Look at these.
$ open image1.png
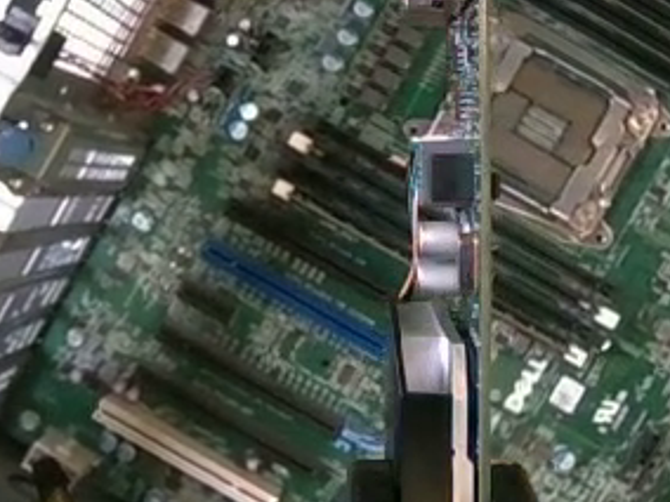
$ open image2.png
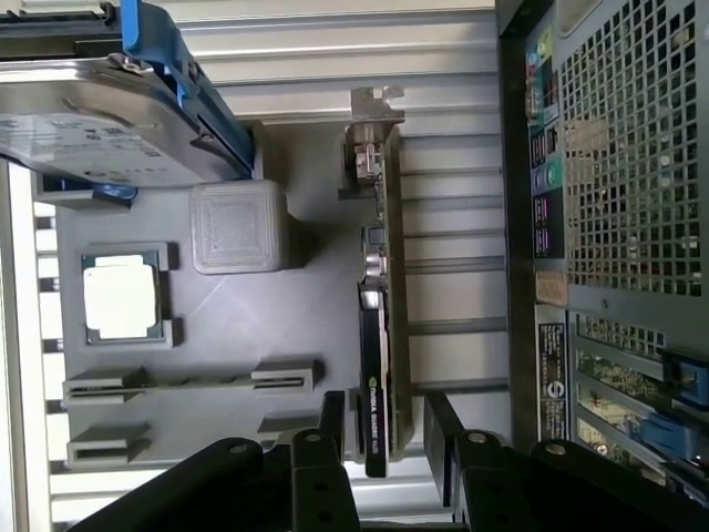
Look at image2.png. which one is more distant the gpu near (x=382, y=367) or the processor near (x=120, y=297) processor
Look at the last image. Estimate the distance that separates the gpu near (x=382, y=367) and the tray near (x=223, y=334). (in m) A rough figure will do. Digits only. 0.12
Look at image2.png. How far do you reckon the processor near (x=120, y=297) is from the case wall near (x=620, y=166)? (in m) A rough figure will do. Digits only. 0.27
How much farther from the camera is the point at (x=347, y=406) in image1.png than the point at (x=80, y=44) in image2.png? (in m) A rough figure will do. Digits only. 0.29
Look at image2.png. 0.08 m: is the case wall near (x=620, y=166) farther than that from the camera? yes
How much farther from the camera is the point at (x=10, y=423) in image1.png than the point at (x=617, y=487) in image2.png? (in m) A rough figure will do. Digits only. 0.32
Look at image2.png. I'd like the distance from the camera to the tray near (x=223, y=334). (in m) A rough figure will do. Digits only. 0.27
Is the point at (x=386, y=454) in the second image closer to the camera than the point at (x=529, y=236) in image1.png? yes
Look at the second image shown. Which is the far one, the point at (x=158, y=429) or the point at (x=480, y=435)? point at (x=158, y=429)
